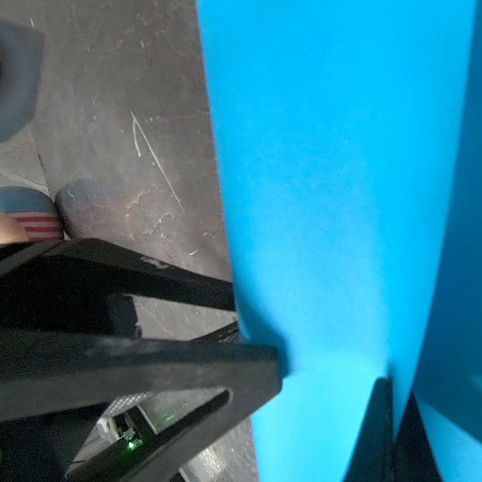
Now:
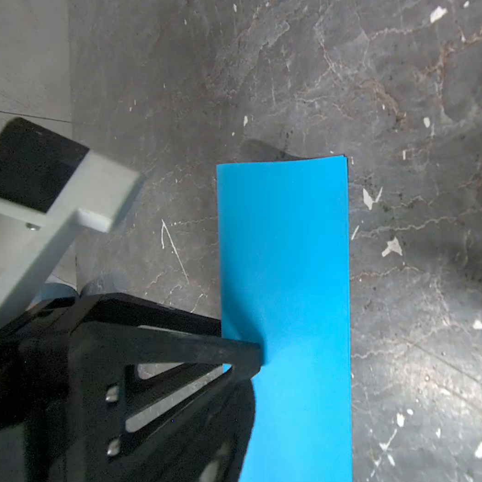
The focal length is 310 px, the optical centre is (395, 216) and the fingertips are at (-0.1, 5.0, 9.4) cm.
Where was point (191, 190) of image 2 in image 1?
[170, 62]
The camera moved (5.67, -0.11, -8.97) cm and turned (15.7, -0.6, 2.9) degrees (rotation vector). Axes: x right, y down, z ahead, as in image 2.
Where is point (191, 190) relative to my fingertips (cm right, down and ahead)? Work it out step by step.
Same point in image 1: (170, 62)
Lens distortion: small, but non-square pixels can throw off triangulation
Depth by eye ≈ 24.5 cm
Right of the camera ≈ -16.1 cm
Down from the camera ≈ -1.9 cm
Offset = (right, down, depth) − fingertips = (-16.1, -1.9, 24.5) − (-0.1, 5.0, 9.4) = (-16.0, -6.9, 15.1) cm
Between the fingers? no
